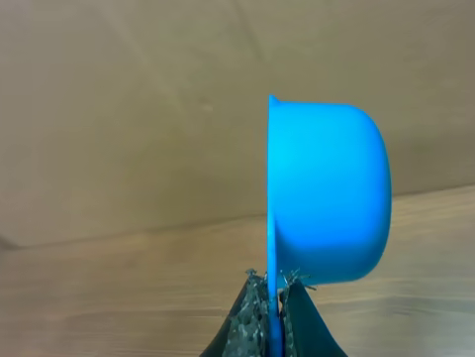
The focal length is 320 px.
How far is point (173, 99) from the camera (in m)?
0.408
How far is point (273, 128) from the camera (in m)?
0.104
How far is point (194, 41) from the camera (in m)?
0.351
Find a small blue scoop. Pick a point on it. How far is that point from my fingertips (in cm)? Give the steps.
Where the fingertips would meet: at (281, 295), depth ≈ 9.5 cm
Small blue scoop: at (328, 160), depth ≈ 9.9 cm
Forward = object depth − fingertip depth = 9.9 − 9.5 = 0.4 cm
Right of the fingertips ≈ 1.4 cm
Down from the fingertips ≈ -4.0 cm
Distance = √(forward² + right² + down²) = √(0.4² + 1.4² + (-4.0)²) = 4.3 cm
